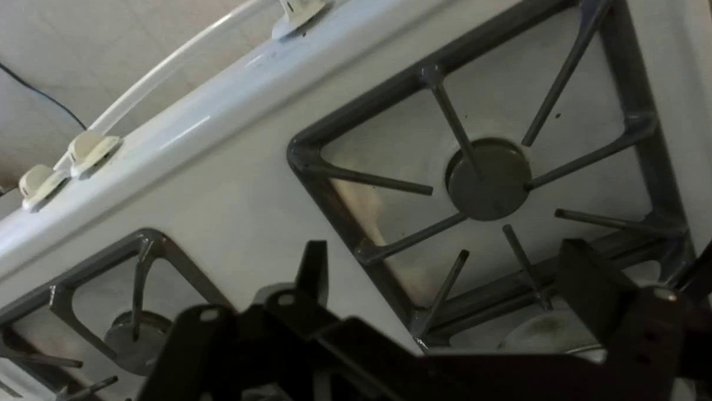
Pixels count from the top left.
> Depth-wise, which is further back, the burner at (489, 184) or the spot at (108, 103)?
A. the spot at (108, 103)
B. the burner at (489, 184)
A
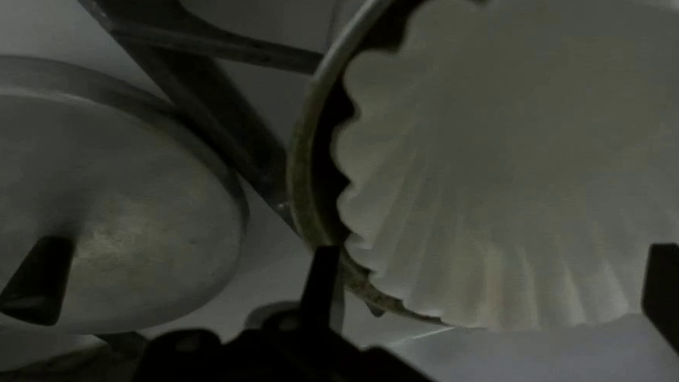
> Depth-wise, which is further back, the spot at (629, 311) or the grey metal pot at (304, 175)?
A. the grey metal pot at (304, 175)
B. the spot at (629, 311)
B
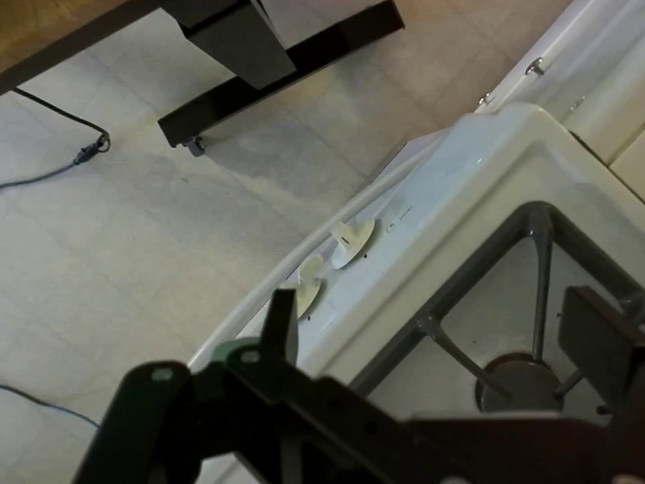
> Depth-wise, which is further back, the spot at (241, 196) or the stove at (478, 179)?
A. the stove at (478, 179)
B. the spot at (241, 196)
B
